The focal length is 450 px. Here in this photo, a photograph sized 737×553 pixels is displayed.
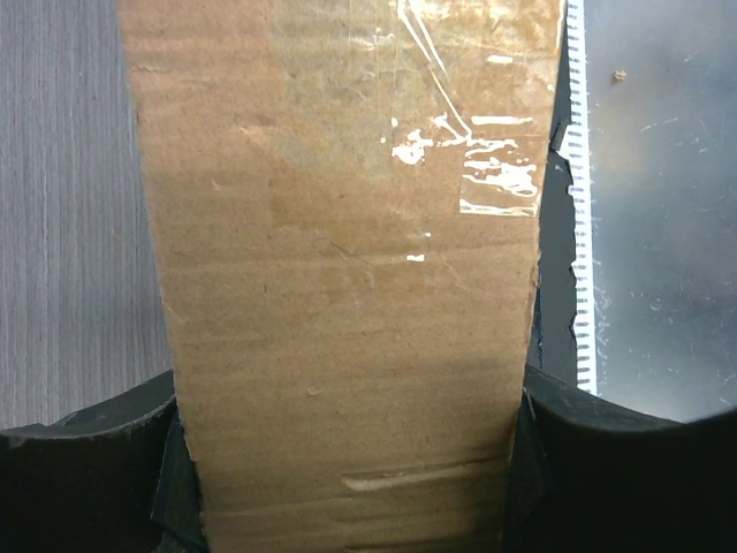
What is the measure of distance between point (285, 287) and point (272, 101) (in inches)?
1.07

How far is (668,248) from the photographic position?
47.9 cm

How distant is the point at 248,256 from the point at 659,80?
0.573m

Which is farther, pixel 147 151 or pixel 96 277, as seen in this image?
pixel 96 277

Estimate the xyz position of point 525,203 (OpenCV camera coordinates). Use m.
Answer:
(0.025, -0.012, 0.073)

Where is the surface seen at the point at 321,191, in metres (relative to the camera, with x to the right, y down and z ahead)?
(-0.007, -0.013, 0.067)

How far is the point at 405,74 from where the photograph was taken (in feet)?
0.214

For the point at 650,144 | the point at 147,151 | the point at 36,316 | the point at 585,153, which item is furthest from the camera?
the point at 650,144

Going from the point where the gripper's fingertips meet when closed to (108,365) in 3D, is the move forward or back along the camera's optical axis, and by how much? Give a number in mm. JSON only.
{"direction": "forward", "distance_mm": 157}

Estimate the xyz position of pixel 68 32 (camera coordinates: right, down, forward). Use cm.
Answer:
(-20.6, -16.8, 30.6)

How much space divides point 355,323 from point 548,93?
4.7cm

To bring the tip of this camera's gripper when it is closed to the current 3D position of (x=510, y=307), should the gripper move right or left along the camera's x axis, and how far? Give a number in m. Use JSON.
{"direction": "right", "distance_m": 0.027}

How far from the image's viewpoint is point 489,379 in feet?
0.263

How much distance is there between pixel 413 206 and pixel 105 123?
12.69 inches

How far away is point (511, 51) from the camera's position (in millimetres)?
67

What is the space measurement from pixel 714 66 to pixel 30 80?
66.7 cm

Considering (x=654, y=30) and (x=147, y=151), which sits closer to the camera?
(x=147, y=151)

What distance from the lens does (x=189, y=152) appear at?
6.4cm

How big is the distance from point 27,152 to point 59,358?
138 millimetres

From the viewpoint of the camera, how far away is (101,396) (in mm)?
304

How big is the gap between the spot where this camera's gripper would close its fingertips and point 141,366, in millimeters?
229

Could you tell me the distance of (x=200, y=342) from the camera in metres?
0.072

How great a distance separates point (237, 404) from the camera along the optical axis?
75mm

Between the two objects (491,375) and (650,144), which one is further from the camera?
(650,144)

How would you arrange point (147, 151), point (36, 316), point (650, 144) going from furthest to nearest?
point (650, 144) → point (36, 316) → point (147, 151)

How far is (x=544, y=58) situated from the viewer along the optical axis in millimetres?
68

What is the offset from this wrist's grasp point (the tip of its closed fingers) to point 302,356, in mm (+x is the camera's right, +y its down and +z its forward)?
(-8, -6, -76)
